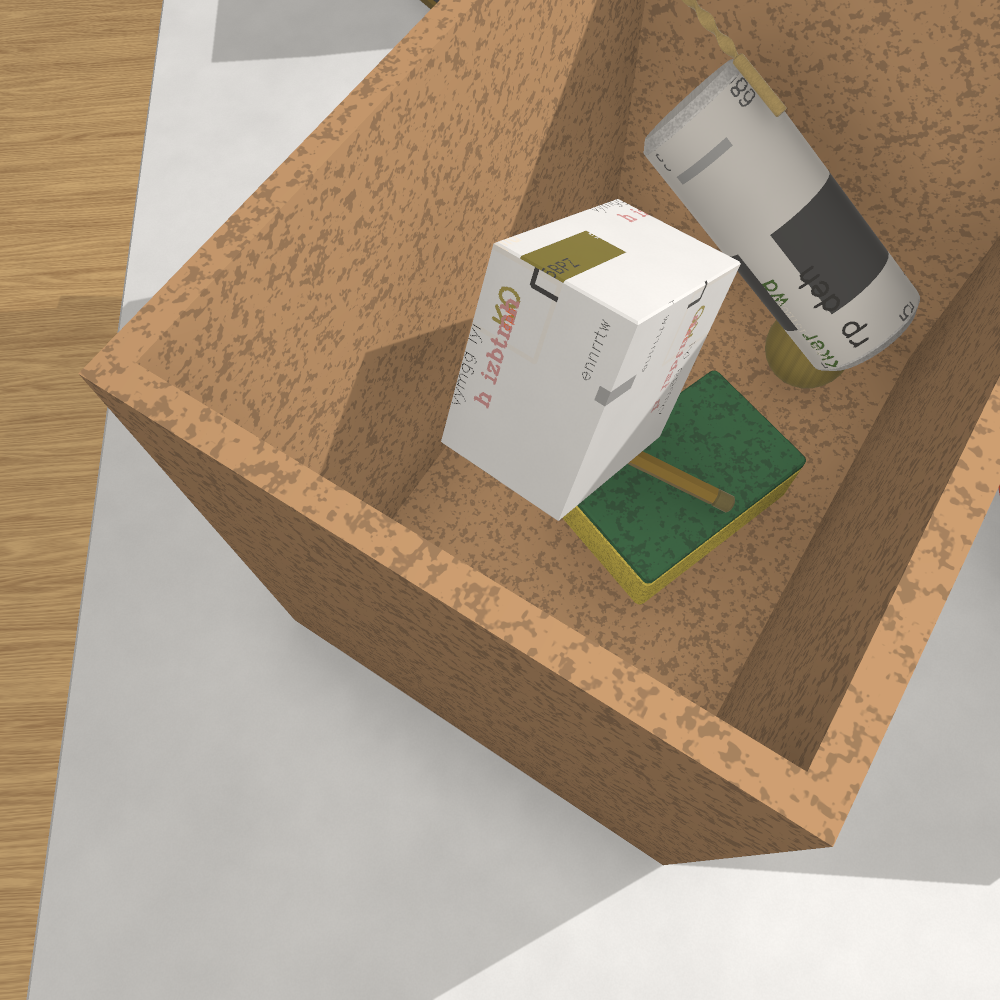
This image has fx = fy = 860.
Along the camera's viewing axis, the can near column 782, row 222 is 35.4 cm out.
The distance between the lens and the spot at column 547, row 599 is 41.2 cm.
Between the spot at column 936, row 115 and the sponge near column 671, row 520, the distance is 19.5 cm.
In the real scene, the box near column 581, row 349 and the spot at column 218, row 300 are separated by 11.6 cm, point to point.
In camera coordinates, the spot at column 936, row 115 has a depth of 34.6 cm.
